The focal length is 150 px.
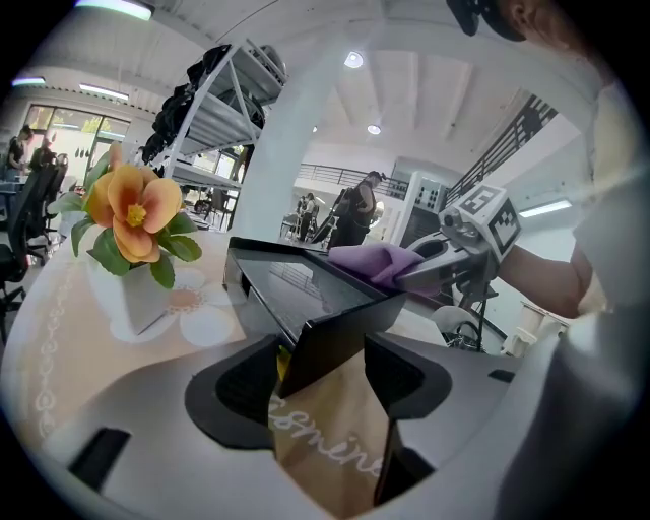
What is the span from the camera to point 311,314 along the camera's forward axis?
11.9cm

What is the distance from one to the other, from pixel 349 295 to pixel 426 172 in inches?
207.64

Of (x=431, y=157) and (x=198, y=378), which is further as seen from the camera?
(x=431, y=157)

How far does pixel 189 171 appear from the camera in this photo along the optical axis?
605 millimetres

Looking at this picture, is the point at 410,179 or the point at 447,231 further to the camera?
the point at 410,179

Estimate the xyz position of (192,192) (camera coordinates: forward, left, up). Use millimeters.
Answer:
(3478, 3773, 1973)

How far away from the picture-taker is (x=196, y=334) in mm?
119

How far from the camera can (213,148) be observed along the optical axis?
1201mm

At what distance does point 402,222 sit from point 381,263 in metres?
4.38

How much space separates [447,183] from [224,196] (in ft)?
18.82

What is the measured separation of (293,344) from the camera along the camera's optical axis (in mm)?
87

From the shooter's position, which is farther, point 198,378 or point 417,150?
point 417,150

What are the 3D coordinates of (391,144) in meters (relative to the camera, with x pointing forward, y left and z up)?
(3.657, -2.045, 3.392)

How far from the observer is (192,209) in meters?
3.53

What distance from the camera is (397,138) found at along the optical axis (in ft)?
11.54

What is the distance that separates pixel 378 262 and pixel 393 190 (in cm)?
498.2

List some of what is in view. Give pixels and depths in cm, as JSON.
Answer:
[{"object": "cloth", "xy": [372, 259], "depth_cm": 21.0}, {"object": "box", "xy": [294, 290], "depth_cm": 15.2}]

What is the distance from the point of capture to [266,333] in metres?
0.11
